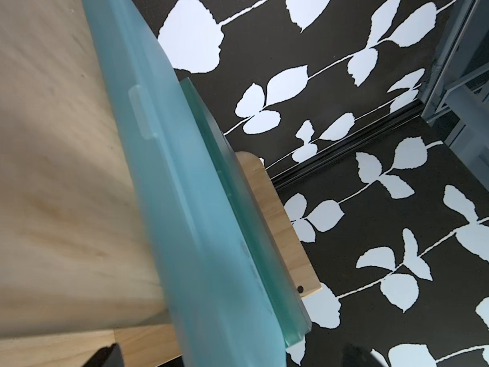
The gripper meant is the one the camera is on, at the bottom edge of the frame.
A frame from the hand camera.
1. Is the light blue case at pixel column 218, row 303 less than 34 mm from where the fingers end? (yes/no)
yes
